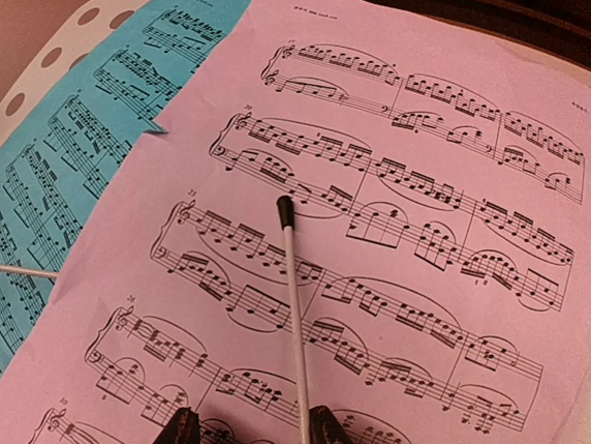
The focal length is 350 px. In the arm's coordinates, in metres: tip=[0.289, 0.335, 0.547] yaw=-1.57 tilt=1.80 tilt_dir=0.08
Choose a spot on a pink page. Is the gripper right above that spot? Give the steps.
Pink page: pixel (424, 148)
Spot straight below the gripper: (249, 428)
Gap right in the picture ≈ 0.034 m
Gap up in the picture ≈ 0.036 m
Picture right, in the arm's axes = (cos(yaw), sin(yaw)) = (cos(-1.57), sin(-1.57)) = (0.001, -1.000)
Picture up, in the arm's axes = (-sin(yaw), cos(yaw)) = (1.000, 0.001)
Move = gap right * picture right + gap up * picture up = 0.034 * (0.001, -1.000) + 0.036 * (1.000, 0.001) = (0.036, -0.034) m
New position = tip + move = (0.289, 0.335) + (0.036, -0.034) = (0.325, 0.301) m
Distance to move = sqrt(0.036^2 + (-0.034)^2) = 0.050 m
Lined up (within 0.02 m)? 0.050 >= 0.02, so no
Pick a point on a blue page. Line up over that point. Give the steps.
Blue page: pixel (23, 214)
Spot straight below the gripper: (249, 428)
Gap right in the picture ≈ -0.132 m
Gap up in the picture ≈ 0.079 m
Picture right, in the arm's axes = (cos(yaw), sin(yaw)) = (cos(-1.57), sin(-1.57)) = (0.001, -1.000)
Picture up, in the arm's axes = (-sin(yaw), cos(yaw)) = (1.000, 0.001)
Move = gap right * picture right + gap up * picture up = -0.132 * (0.001, -1.000) + 0.079 * (1.000, 0.001) = (0.079, 0.132) m
New position = tip + move = (0.289, 0.335) + (0.079, 0.132) = (0.368, 0.467) m
Distance to move = sqrt(0.079^2 + 0.132^2) = 0.154 m
Lined up already (within 0.02 m)? 0.154 >= 0.02, so no
